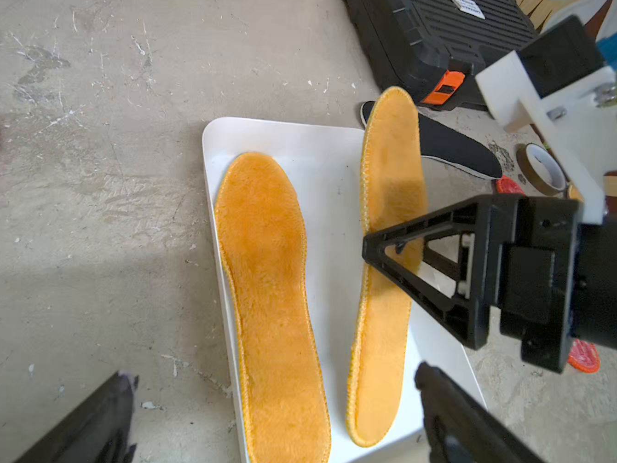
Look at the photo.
Work out how far the point at [555, 414] is from the camera's viewpoint. Roughly is fine. 342 mm
which is nearer, the point at [259, 205] or the point at [398, 26] the point at [259, 205]
Can you estimate how far the point at [259, 205] is from the point at [398, 26]? Roughly is fine. 310 mm
